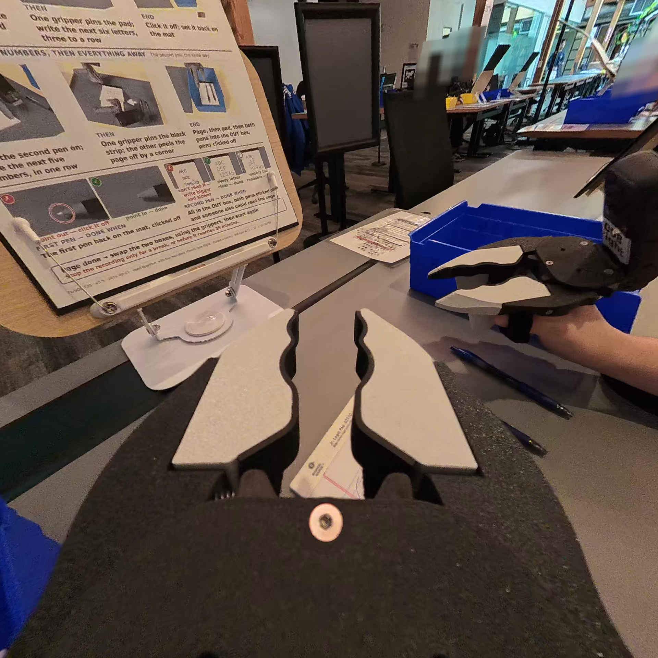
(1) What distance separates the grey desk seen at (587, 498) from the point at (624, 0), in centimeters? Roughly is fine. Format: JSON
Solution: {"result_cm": 760}
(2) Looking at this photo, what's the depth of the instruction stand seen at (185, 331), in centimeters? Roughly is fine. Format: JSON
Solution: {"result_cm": 44}
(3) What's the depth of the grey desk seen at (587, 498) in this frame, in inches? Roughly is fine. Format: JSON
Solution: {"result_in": 9}
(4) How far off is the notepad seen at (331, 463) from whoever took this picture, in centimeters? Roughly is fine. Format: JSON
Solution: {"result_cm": 27}
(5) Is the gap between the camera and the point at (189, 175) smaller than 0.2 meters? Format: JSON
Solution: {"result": false}
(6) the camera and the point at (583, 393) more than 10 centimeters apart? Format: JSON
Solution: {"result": true}
